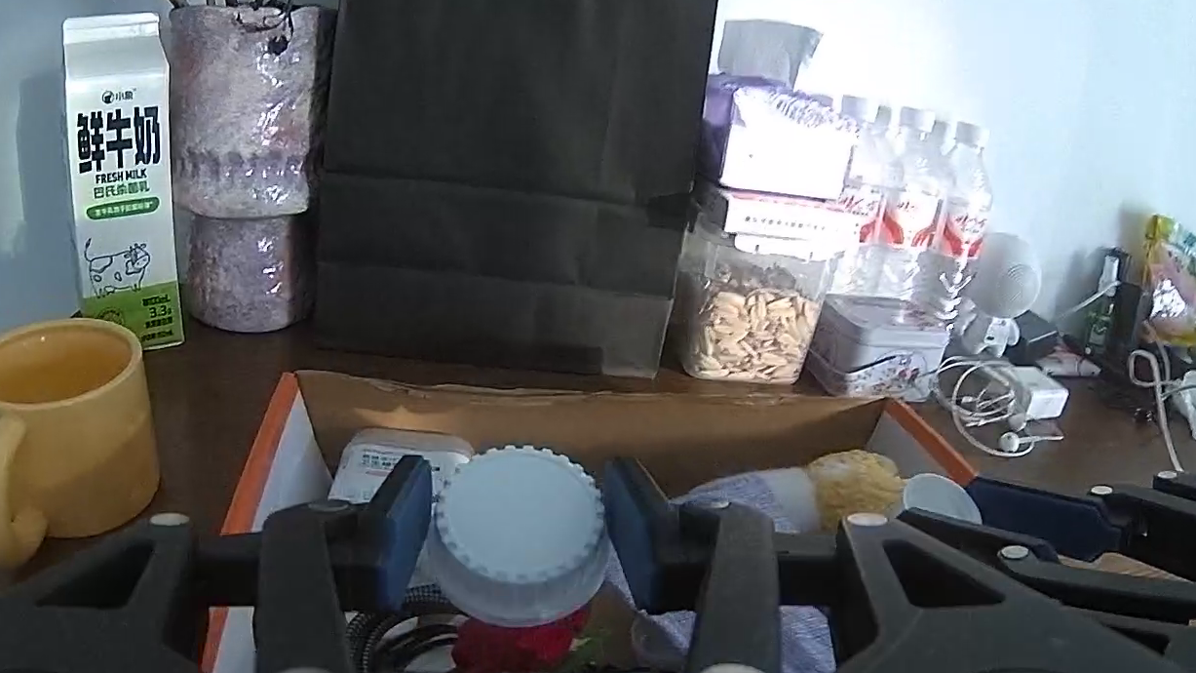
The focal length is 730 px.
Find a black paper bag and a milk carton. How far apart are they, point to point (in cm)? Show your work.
Black paper bag: at (517, 133), depth ~ 48.3 cm
Milk carton: at (122, 181), depth ~ 42.5 cm
Offset across the image ~ 26.2 cm
Depth offset = 48.3 - 42.5 = 5.8 cm
Distance = sqrt(offset across the image**2 + depth offset**2) = sqrt(26.2**2 + 5.8**2) = 26.8 cm
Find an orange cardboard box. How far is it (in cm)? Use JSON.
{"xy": [585, 401], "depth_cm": 35.2}
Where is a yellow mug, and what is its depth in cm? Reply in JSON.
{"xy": [68, 425], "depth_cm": 27.1}
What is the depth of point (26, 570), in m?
0.263
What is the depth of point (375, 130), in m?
0.479
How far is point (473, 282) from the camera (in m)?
0.513
